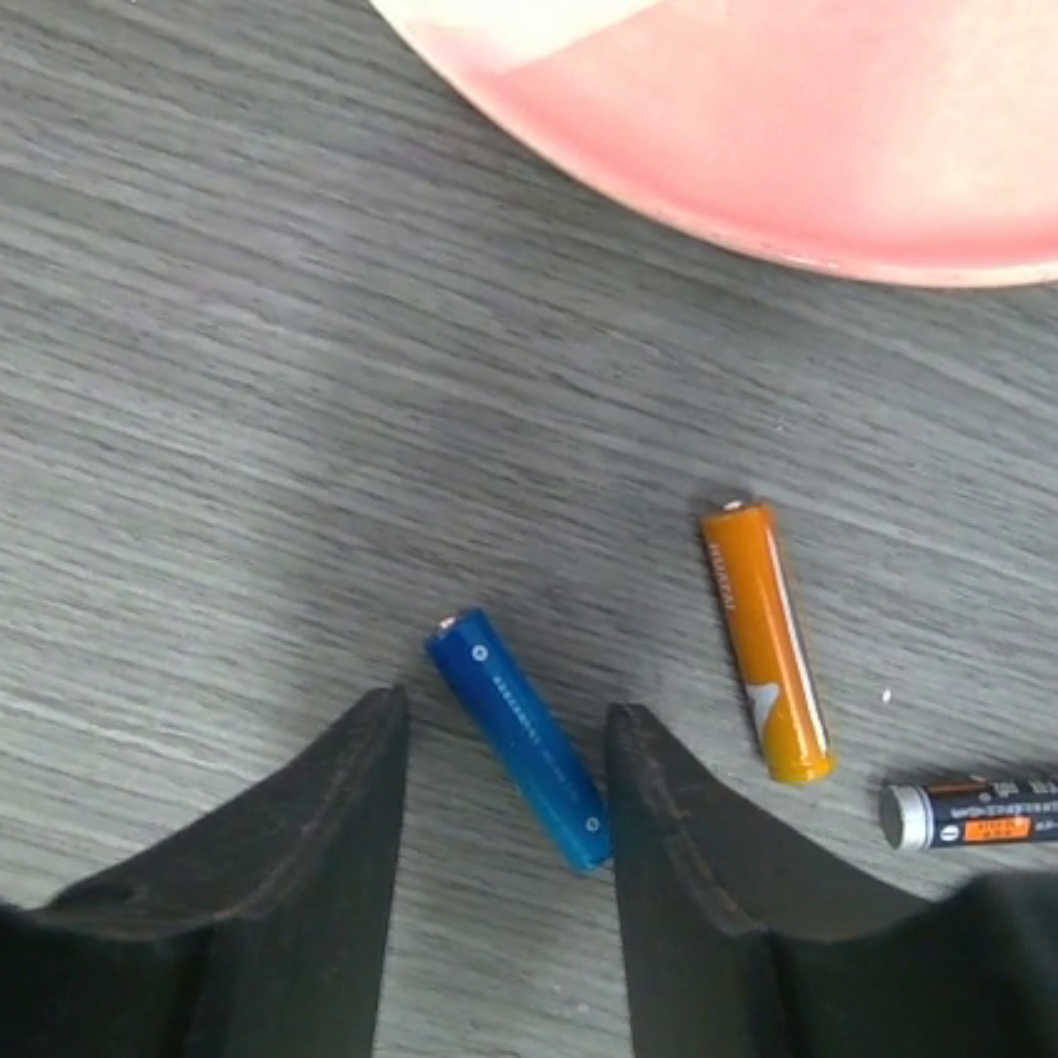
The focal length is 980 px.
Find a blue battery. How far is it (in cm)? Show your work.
Position in the image: (481, 674)
Endpoints: (446, 619), (605, 858)
Apparent size = √((605 − 446)² + (858 − 619)²) = 287 px
Real size ≈ 4.3 cm
Depth = focal length × real size / apparent size = 980 × 4.3 / 287 = 14.7 cm
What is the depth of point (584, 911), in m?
0.16
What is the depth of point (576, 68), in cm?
13.2
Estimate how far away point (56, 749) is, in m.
0.15
